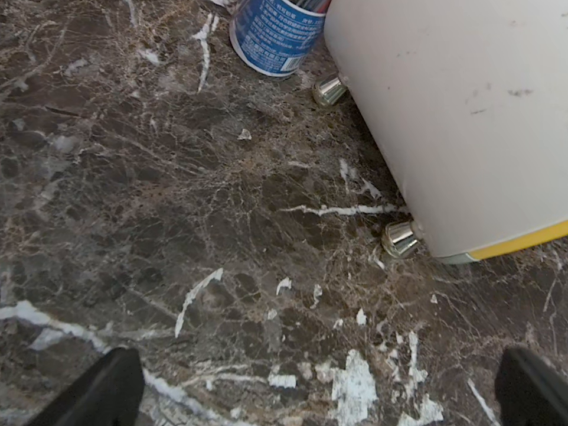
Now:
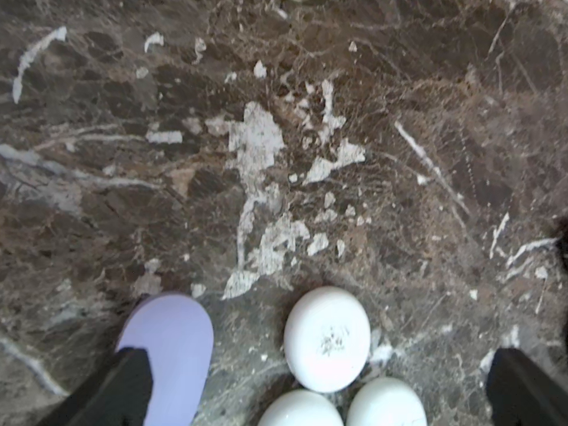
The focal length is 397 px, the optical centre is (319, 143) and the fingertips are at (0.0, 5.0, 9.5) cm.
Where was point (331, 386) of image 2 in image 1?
out of view
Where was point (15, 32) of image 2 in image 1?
[186, 271]
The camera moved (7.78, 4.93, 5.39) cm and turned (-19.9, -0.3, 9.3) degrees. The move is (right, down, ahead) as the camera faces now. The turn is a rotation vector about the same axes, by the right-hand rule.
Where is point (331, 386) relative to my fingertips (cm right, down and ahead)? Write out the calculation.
In image 1: out of view, so can't triangulate
Estimated depth ~ 20.8 cm
Right of the camera ~ 0.7 cm
Down from the camera ~ 11.9 cm
From the fingertips = (right, down, depth) - fingertips = (0.7, 11.9, 20.8) - (0.0, 5.0, 9.5) = (0.7, 6.9, 11.3) cm
Between the fingers? no
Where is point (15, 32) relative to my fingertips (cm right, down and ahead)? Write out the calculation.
In image 1: (186, 271)
Lens distortion: small
With the camera's turn undone = (186, 271) rotated by (19.9, 0.3, -9.3) degrees = (206, 148)
Disparity in x = 206 - 15 = 191 px
Pixels from centre = 206 - 319 = -113 px
Depth = (focal length * move right - pixels from centre * move ahead) / disparity = (397 * 7.78 - (-113) * 5.39) / 191 = (3088.66 - (-609.07)) / 191 = 3697.73 / 191 = 19.4 cm
Right of the camera ~ -14.9 cm
Down from the camera ~ -5.1 cm
From the fingertips = (right, down, depth) - fingertips = (-14.9, -5.1, 19.4) - (0.0, 5.0, 9.5) = (-14.9, -10.1, 9.9) cm
Between the fingers? no
